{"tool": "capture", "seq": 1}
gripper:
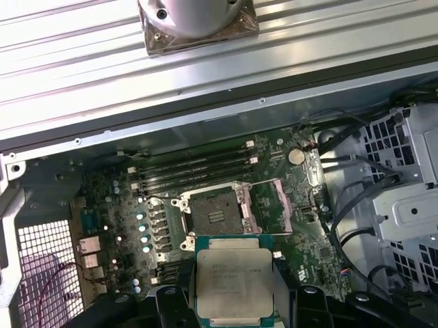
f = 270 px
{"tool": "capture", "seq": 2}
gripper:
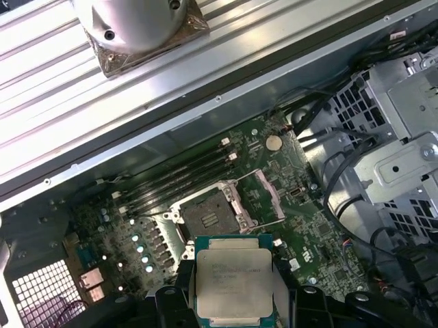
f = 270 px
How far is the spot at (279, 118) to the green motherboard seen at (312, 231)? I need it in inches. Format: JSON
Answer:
{"result_in": 5.8}
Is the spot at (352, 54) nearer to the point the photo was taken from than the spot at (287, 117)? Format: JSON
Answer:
{"result": true}
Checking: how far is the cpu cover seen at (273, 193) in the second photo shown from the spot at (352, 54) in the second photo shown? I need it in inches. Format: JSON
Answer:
{"result_in": 6.8}
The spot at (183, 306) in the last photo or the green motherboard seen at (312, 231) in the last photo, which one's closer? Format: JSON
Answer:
{"result": "spot at (183, 306) in the last photo"}
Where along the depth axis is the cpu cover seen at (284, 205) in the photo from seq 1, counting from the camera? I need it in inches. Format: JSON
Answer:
{"result_in": 13.2}
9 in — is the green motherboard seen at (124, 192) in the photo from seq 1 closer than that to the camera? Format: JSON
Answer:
{"result": false}
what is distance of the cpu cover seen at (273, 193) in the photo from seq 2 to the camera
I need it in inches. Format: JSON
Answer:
{"result_in": 13.1}
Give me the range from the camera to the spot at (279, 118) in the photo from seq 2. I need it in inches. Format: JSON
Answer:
{"result_in": 13.6}
